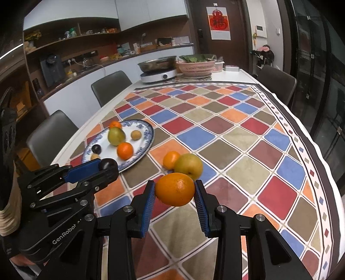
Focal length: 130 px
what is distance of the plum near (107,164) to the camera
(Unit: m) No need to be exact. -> 0.15 m
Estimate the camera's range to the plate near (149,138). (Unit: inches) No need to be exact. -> 12 in
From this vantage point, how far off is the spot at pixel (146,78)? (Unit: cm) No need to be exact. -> 74 cm
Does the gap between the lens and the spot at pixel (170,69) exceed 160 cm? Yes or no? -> No
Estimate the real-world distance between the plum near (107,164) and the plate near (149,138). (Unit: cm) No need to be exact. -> 18 cm
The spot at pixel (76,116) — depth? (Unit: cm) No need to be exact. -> 88 cm
